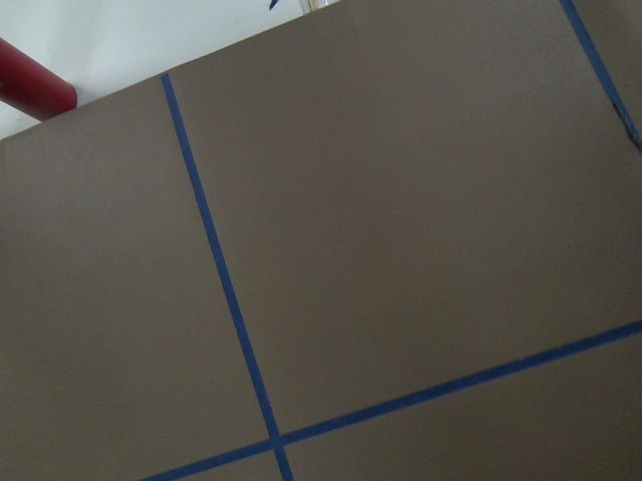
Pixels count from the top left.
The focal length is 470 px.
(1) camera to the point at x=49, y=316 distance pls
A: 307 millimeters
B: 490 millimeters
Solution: B: 490 millimeters
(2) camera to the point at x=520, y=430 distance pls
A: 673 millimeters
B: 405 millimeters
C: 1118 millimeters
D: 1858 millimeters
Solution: B: 405 millimeters
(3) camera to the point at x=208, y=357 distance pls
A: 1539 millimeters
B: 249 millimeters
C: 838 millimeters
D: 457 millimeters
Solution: D: 457 millimeters
